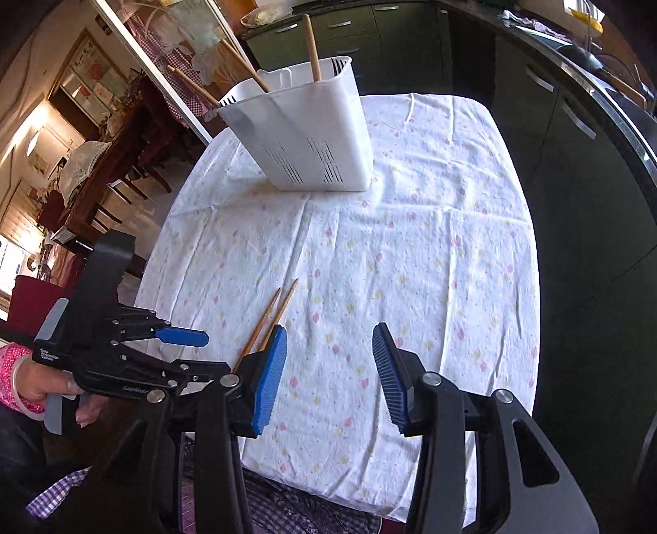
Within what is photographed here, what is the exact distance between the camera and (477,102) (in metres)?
0.32

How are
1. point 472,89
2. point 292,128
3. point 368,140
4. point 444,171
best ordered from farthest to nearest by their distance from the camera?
1. point 472,89
2. point 444,171
3. point 368,140
4. point 292,128

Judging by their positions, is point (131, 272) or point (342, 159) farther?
point (131, 272)

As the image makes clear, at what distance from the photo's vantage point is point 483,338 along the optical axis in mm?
192

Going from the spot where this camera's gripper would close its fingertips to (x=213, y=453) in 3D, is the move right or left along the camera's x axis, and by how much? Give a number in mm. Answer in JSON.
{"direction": "left", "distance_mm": 29}

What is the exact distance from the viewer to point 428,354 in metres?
0.20

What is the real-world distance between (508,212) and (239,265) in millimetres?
329

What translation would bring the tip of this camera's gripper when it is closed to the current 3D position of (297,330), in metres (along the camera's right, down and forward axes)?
(-0.030, 0.022, 0.117)

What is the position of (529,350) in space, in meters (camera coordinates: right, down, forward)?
(0.190, 0.074, 0.171)

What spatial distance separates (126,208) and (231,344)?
284.6cm

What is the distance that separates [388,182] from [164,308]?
1.149ft

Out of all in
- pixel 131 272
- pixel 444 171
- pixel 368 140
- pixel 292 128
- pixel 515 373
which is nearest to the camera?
pixel 515 373

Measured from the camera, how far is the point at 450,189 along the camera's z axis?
0.26 meters

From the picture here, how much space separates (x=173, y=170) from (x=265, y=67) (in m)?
1.27

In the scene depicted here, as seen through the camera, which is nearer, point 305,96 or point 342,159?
point 305,96

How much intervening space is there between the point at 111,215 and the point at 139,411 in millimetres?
3225

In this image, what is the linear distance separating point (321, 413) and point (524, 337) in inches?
8.04

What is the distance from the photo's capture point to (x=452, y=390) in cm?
6.8

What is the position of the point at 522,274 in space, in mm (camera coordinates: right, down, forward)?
(199, 3, 200)

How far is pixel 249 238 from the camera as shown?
0.31 m

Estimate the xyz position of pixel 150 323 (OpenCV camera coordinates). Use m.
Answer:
(-0.168, 0.049, 0.196)

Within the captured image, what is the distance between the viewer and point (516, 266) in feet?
0.67

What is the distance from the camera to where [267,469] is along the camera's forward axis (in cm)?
19.1

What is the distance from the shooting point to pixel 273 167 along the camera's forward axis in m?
0.29

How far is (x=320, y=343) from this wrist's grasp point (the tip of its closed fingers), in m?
0.11

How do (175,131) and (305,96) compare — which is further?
(175,131)

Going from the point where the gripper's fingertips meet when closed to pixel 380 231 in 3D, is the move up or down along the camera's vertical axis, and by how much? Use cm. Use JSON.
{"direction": "up", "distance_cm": 8.0}
